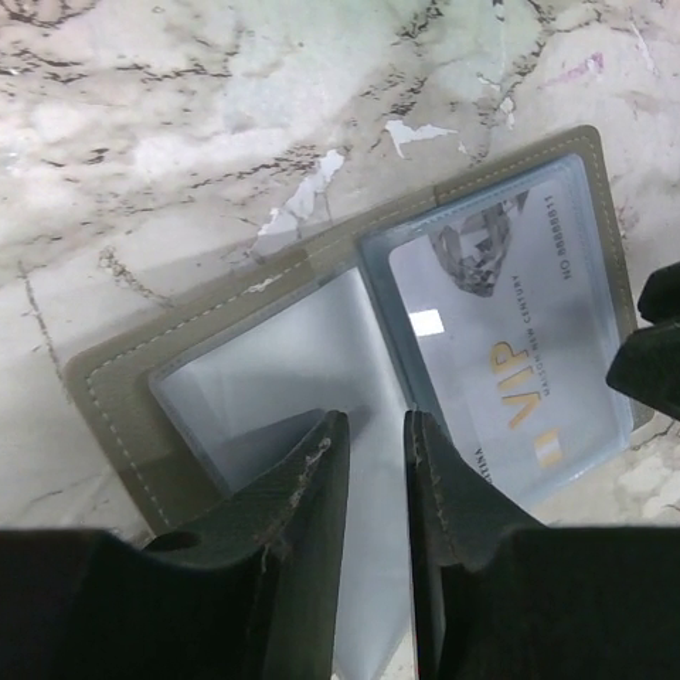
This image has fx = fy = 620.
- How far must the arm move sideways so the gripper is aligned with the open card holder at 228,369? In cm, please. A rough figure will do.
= left: 4
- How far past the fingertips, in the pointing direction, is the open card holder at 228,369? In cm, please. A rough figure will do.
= 1
